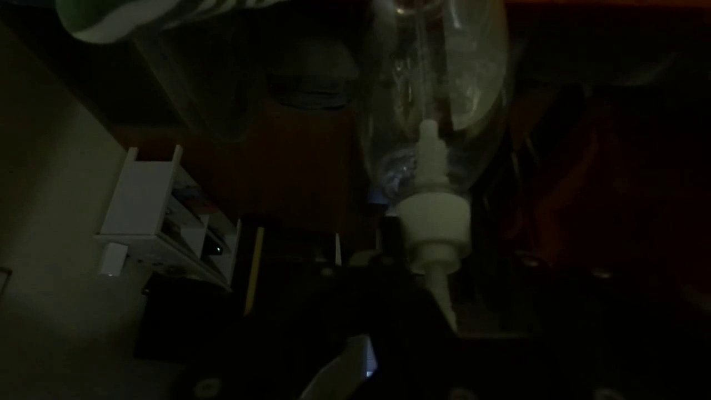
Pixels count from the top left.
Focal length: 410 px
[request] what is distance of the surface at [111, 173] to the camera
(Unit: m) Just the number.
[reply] 2.34
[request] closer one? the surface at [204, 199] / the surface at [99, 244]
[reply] surface at [99, 244]
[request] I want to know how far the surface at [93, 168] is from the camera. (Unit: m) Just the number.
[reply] 2.18
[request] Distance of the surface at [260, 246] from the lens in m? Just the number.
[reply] 3.49
